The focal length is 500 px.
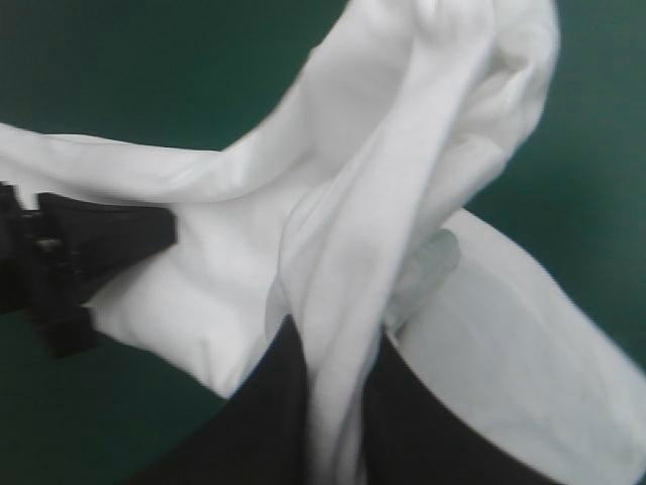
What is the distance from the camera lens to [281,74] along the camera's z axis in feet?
0.99

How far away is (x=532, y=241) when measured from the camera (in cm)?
21.8

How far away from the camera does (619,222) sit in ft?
0.67

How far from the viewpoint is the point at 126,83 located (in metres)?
0.38

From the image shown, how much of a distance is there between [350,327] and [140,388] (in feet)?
0.91

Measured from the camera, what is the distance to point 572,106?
0.709 ft

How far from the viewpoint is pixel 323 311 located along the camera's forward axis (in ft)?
0.33

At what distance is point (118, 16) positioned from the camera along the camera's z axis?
0.40 m

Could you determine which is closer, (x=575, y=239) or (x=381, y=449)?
(x=381, y=449)

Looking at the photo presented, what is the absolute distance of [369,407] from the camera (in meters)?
0.08

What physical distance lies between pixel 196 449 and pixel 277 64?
0.874ft

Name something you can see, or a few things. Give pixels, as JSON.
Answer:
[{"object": "T-shirt", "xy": [404, 192]}]

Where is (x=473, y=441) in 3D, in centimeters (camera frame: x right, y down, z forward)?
(2.1, 3.1, 7.0)

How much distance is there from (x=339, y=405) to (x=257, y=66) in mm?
259

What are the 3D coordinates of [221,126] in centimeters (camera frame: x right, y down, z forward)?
(-6.5, -5.9, 32.1)

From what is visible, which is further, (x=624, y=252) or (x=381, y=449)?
(x=624, y=252)

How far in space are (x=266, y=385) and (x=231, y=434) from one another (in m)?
0.01

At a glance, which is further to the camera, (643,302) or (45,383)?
(45,383)
